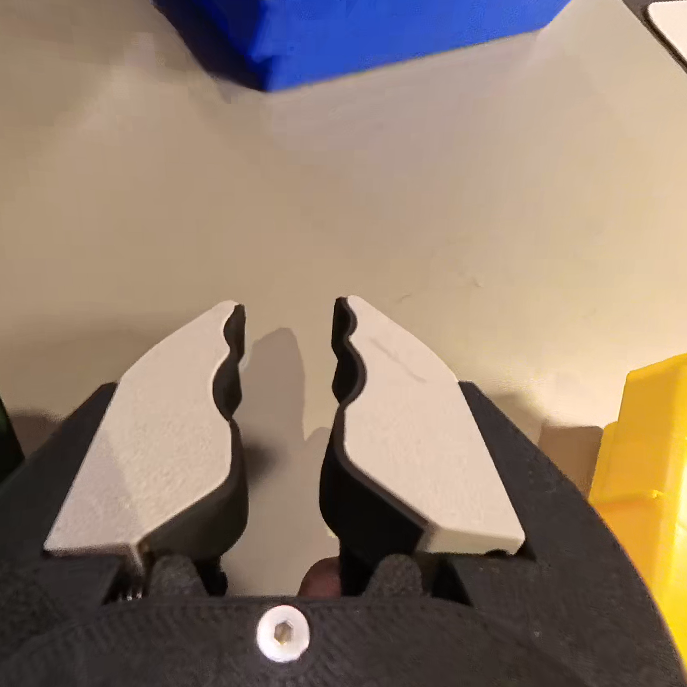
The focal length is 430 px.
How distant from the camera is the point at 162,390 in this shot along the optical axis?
3.45 inches

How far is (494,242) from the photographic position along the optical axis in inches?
9.61

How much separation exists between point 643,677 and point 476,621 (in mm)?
19

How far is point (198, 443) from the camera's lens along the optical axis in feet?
0.25

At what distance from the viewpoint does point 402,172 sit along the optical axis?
0.24 meters

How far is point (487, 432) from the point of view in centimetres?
8.6

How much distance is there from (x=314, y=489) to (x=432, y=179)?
17.6cm

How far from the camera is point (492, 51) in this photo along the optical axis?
314mm

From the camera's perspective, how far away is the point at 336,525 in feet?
0.25

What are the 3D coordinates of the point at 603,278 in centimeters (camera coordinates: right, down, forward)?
(14.6, -3.8, 26.8)

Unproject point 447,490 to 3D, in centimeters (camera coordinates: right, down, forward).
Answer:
(1.6, 2.4, 7.4)

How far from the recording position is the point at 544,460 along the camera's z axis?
0.266 feet

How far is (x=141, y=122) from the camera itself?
0.598 ft

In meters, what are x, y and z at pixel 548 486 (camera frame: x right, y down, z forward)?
(0.033, 0.023, 0.077)
